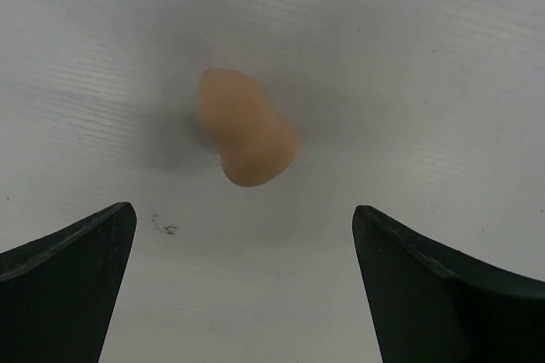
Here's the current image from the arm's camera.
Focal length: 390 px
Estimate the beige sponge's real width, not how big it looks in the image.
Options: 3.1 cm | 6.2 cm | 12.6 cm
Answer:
3.1 cm
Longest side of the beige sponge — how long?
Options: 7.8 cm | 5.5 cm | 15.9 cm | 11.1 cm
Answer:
5.5 cm
